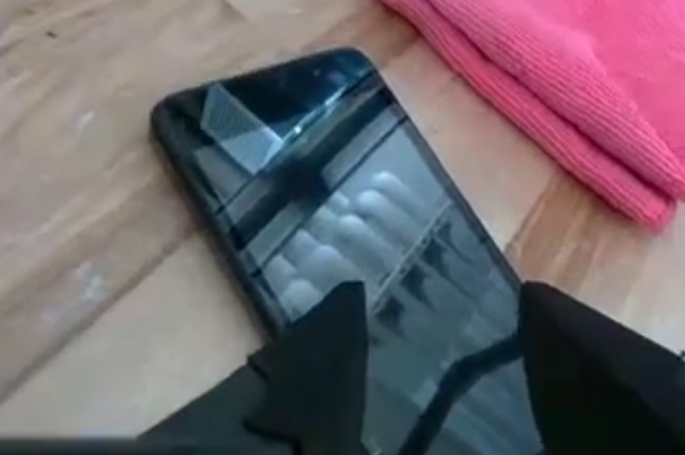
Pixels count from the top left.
Input: Checking alignment with the microfiber cloth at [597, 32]: does the arm go left or right?
Output: Right
Input: How much further along its pointing direction must the tool tip go to reach the level of the phone?
Output: 8.2 cm
Input: Checking alignment with the phone: does the arm go left or right?
Output: Left
